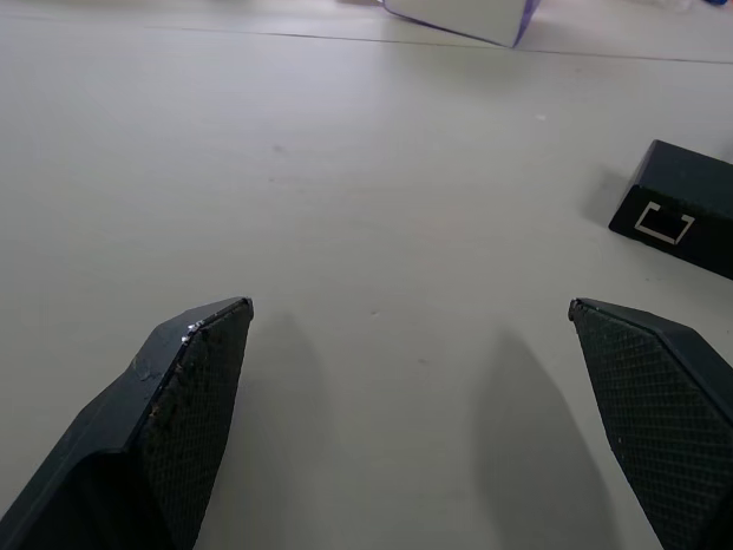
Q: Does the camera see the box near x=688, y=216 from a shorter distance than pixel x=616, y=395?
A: no
